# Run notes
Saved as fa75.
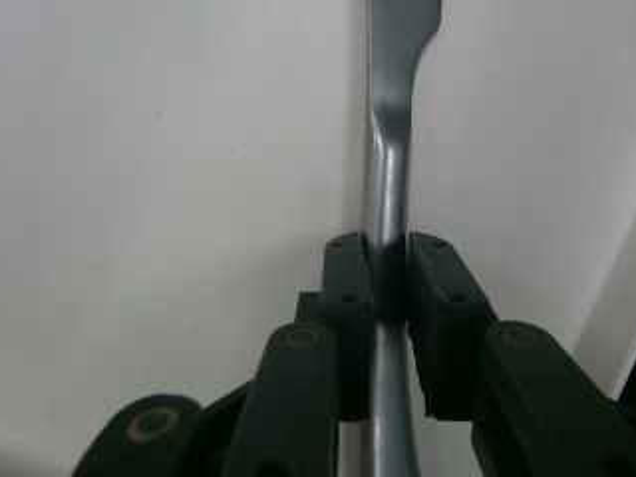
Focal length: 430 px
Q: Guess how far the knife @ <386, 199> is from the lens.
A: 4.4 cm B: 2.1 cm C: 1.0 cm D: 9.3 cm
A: D
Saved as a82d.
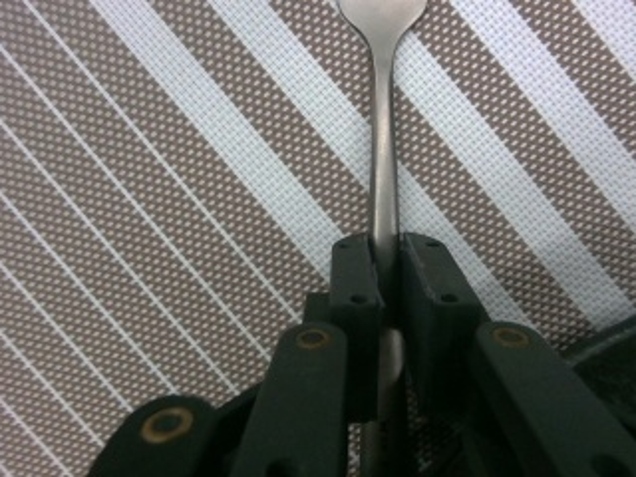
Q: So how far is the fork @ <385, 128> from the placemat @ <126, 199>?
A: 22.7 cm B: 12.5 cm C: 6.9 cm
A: C
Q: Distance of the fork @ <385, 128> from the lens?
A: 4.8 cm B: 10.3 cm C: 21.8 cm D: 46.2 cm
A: B
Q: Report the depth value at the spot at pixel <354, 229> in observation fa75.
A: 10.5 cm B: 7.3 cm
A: A
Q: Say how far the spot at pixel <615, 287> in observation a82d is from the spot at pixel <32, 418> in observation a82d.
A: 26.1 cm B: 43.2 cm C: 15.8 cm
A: C
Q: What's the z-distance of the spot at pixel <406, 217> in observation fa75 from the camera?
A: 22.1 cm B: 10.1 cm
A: B
